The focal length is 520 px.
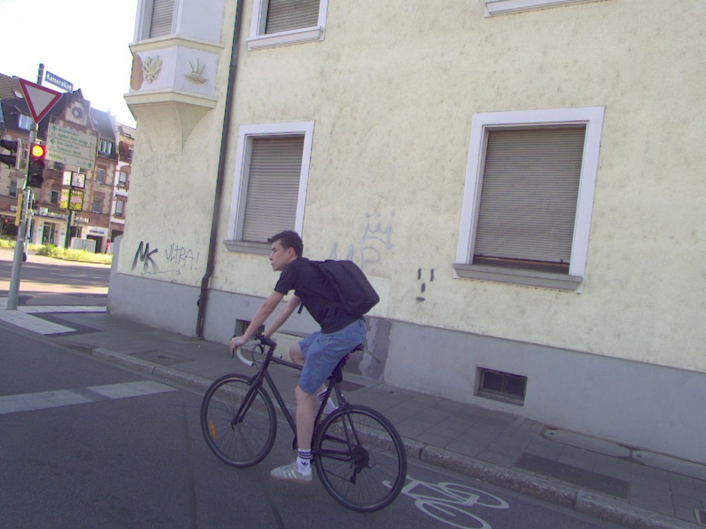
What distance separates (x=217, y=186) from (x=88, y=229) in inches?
2416

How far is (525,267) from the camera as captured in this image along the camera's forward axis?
6665 millimetres

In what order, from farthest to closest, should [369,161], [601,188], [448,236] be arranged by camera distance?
[369,161]
[448,236]
[601,188]

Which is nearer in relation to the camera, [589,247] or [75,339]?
[589,247]

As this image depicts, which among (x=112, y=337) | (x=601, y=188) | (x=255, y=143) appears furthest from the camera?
(x=255, y=143)

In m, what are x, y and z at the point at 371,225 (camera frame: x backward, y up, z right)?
(-7.58, 0.54, 0.26)

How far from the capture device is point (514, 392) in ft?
29.5

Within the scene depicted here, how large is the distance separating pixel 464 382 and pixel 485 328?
0.71m

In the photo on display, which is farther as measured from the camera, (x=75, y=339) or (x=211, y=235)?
(x=211, y=235)

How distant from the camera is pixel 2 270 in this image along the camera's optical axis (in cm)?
1889

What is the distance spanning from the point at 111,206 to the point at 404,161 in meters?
65.9

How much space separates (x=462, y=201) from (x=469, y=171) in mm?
391

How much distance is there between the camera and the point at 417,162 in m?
7.28

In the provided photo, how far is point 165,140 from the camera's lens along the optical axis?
9.67 metres

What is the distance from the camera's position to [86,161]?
10.8 m

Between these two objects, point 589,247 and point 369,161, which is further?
point 369,161

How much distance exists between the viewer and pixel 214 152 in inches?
360

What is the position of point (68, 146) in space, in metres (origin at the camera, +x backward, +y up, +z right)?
(-10.47, 2.31, -5.80)

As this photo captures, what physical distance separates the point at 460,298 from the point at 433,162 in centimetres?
181

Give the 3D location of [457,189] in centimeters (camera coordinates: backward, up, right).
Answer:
(-696, 95, 136)

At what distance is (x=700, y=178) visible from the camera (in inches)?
226

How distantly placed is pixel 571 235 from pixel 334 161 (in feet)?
11.4

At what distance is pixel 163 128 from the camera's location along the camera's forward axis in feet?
31.6
